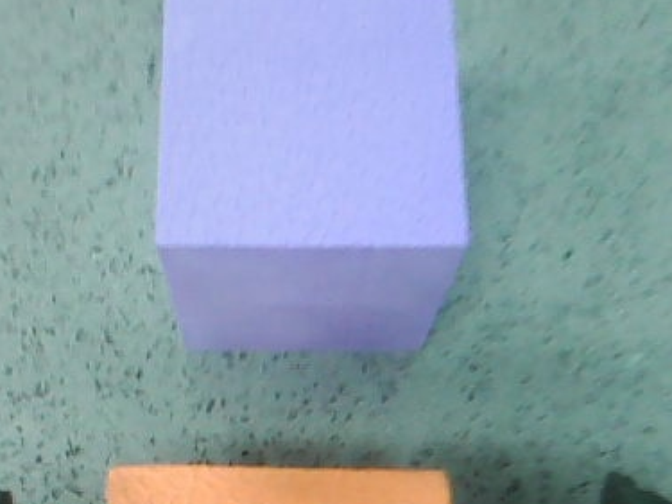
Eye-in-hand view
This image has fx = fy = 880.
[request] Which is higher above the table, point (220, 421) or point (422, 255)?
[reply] point (422, 255)
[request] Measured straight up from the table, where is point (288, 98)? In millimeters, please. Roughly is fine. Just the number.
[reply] 61
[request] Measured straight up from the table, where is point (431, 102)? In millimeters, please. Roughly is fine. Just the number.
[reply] 62
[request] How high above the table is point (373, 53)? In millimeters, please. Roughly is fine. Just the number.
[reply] 61
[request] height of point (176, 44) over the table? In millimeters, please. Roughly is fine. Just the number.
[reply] 61
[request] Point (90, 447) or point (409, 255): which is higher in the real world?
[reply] point (409, 255)
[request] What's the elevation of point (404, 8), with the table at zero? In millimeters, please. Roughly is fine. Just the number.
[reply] 62
